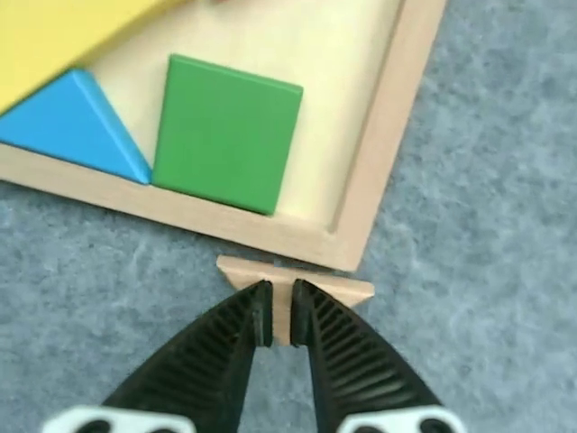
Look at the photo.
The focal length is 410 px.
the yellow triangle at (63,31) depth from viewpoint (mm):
101
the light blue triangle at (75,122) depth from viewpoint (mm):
108
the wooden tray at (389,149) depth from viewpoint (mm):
107
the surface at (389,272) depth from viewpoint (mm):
126
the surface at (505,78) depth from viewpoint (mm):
110
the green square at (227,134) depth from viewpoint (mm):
107
